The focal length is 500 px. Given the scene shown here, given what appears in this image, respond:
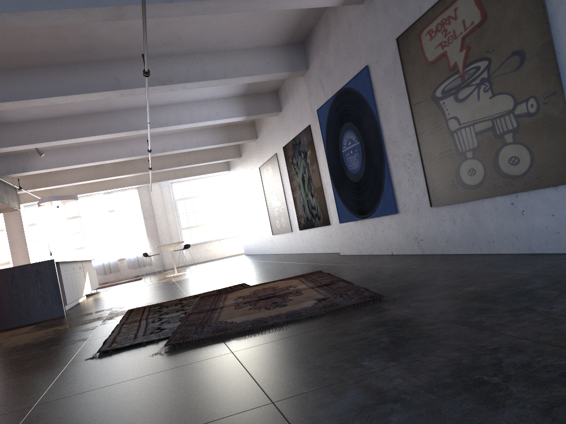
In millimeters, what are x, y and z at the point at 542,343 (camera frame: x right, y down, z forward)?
(1075, 544, 2028)

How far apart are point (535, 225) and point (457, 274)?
0.90 metres

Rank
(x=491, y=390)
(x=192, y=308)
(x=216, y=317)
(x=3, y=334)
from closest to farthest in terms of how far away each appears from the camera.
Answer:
(x=491, y=390)
(x=216, y=317)
(x=192, y=308)
(x=3, y=334)

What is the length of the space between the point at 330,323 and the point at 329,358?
0.83m

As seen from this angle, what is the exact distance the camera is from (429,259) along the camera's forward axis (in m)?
5.78

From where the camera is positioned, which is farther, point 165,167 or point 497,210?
point 165,167

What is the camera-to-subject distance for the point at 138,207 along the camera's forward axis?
2216cm

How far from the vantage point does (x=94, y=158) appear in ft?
45.2

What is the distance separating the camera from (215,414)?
202 cm

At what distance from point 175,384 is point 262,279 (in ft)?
16.7

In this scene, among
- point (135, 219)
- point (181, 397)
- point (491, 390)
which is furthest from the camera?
point (135, 219)

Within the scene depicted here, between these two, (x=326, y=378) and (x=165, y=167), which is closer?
(x=326, y=378)

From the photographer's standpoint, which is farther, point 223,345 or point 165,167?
point 165,167

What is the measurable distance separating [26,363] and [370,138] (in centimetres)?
514

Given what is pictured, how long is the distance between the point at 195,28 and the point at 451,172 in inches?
181

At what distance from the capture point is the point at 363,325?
10.0 feet

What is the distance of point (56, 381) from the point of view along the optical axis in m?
3.32

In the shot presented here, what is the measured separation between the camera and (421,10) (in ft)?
18.3

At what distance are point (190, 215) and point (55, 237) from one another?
221 inches

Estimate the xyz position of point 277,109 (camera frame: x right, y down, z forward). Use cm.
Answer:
(-14, -246, 1209)

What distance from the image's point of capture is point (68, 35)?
7.28 m

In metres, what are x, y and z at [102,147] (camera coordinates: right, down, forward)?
(-4.89, -1.76, 13.86)

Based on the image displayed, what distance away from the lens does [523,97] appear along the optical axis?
4.31 metres
